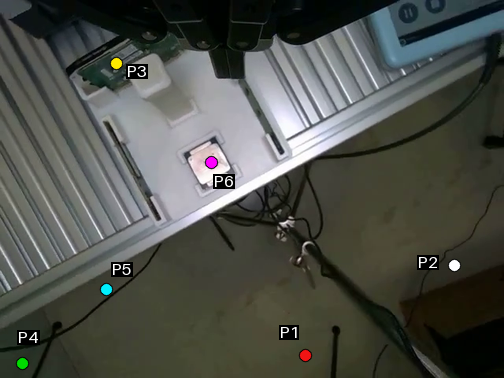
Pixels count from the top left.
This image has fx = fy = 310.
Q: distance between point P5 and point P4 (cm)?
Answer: 35 centimetres.
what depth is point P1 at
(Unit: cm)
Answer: 128 centimetres.
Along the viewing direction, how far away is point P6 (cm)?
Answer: 38 centimetres.
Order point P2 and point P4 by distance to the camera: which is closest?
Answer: Point P4.
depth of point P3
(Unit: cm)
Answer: 33 centimetres.
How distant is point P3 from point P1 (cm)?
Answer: 133 centimetres.
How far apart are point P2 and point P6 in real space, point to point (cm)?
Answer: 133 centimetres.
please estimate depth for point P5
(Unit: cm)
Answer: 124 centimetres.
